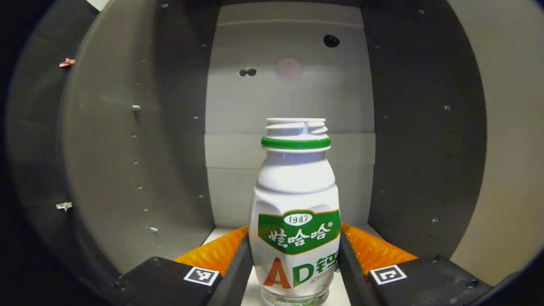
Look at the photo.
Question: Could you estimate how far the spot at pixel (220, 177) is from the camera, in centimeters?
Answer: 47.6

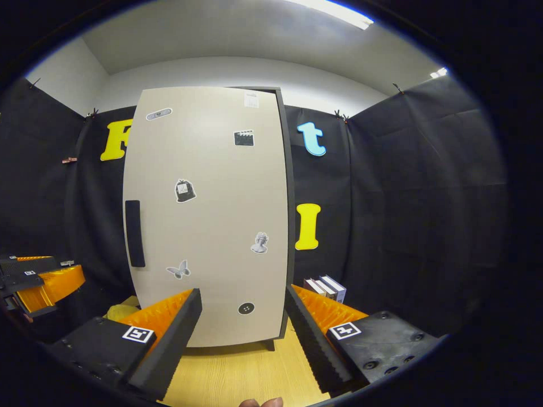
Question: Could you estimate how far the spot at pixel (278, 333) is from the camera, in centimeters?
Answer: 36.4

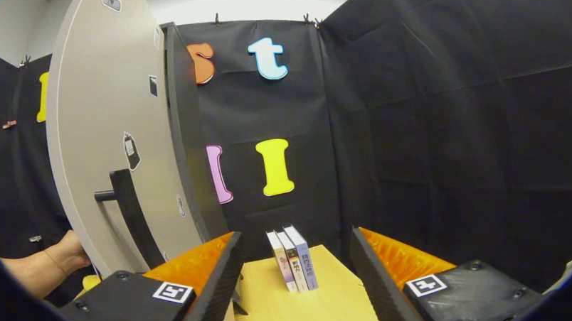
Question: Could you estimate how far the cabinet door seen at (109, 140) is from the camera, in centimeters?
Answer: 17.5

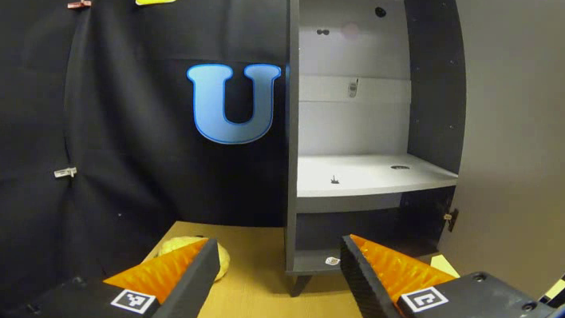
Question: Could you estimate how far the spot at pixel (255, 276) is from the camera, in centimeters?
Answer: 61.4

